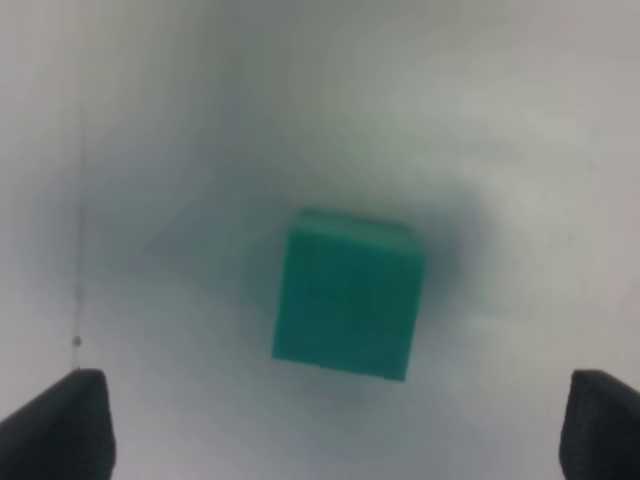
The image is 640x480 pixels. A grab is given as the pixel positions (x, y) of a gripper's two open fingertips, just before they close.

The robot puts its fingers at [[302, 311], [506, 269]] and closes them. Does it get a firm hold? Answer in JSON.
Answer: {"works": false, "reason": "finger_hits_object"}

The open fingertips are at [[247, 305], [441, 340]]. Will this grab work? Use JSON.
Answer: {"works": true}

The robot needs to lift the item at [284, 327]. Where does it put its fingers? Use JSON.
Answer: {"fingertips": [[254, 267], [446, 304]]}

